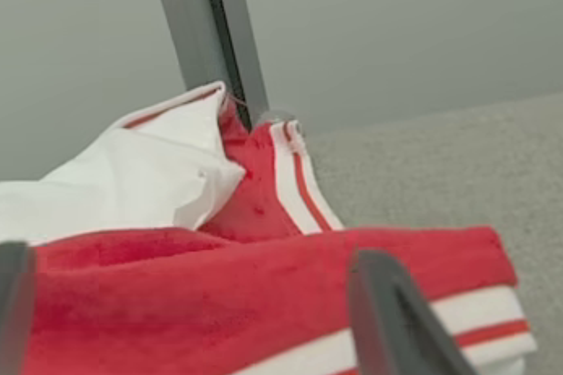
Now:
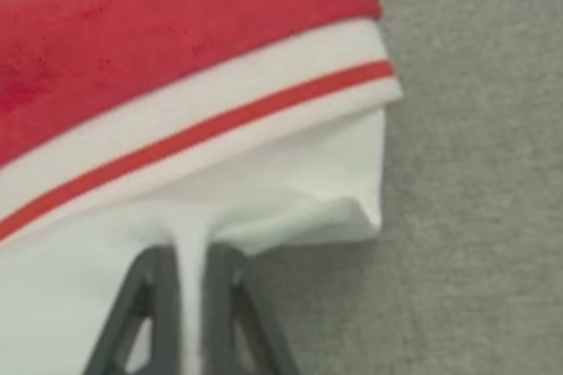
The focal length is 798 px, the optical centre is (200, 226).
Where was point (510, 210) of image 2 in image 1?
out of view
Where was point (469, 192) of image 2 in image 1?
out of view
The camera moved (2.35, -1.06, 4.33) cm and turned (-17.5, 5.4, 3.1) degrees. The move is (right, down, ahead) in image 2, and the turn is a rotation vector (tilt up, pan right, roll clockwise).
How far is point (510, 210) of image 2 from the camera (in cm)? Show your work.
Match in image 1: out of view, so can't triangulate
Depth by eye ~ 15.5 cm
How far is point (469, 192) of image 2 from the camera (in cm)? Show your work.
Match in image 1: out of view, so can't triangulate
Depth by eye ~ 16.0 cm
